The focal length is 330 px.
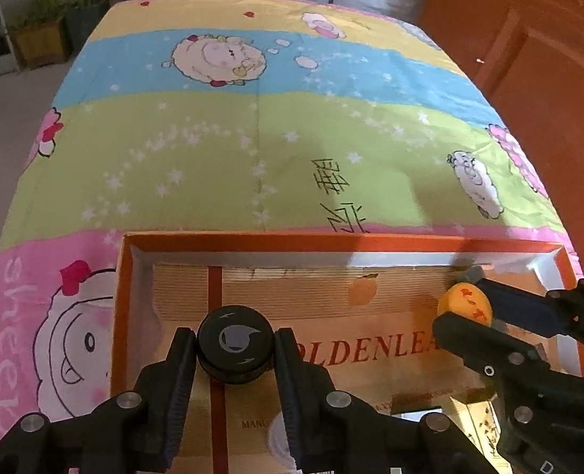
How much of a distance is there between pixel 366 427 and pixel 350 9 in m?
0.537

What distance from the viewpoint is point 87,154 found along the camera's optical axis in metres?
0.182

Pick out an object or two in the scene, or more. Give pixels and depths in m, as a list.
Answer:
- orange box [349,242]: 0.149 m

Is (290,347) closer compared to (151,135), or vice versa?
(290,347)

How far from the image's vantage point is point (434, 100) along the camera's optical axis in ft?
1.007

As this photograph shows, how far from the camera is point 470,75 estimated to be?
0.499m

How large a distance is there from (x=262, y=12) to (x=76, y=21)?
1179 mm

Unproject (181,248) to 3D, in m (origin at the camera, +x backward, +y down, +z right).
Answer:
(-0.135, 0.005, -0.047)

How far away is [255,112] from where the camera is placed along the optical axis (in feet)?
0.755

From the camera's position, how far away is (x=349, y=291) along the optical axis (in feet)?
0.547

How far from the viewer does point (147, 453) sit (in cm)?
5.5

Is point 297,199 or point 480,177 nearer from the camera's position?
point 297,199

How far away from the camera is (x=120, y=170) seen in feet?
0.589

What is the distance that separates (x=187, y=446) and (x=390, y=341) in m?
0.109

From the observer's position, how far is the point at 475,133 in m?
0.297

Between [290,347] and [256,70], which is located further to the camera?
[256,70]

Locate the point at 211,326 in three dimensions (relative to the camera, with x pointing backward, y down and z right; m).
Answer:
(-0.117, 0.034, -0.030)

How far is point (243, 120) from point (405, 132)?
0.445ft
